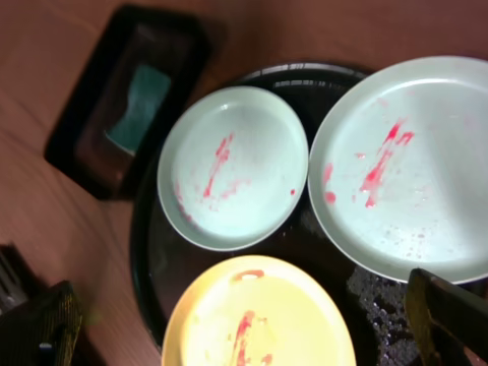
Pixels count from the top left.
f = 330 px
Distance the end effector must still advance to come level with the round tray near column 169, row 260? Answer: 0.25 m
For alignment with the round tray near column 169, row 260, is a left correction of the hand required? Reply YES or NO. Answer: YES
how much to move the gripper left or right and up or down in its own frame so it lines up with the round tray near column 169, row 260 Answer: left 0.08 m; down 0.18 m
